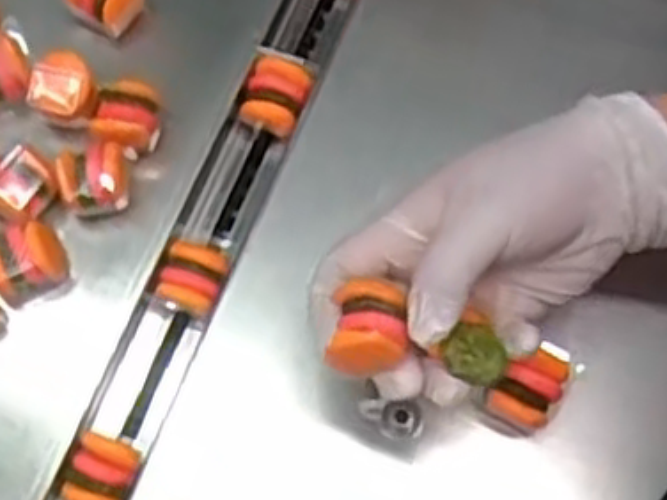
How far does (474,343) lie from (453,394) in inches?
0.91

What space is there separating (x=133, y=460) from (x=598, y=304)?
22.3 cm

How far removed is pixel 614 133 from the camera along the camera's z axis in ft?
1.481

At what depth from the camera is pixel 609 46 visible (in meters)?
1.060

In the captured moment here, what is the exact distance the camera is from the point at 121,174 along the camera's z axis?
54.6cm

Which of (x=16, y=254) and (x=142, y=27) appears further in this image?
(x=142, y=27)

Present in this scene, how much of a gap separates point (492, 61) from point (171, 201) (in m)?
0.591

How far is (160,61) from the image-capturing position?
1.943 feet

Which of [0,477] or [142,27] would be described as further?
[142,27]

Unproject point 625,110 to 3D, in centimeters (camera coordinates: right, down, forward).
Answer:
(11.5, -5.5, 45.3)

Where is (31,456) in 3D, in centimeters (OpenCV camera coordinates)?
(-13.5, 9.2, 52.1)

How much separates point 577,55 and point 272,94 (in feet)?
1.863

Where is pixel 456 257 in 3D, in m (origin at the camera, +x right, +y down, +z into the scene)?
(0.046, 0.003, 0.431)

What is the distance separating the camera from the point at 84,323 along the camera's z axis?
1.807ft

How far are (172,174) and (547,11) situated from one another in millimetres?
531

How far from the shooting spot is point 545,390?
50.9cm

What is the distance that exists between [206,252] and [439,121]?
27.72 inches

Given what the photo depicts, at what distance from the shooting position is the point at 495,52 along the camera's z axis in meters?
1.086

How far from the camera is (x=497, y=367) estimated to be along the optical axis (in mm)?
441

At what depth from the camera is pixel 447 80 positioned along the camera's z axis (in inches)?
45.18
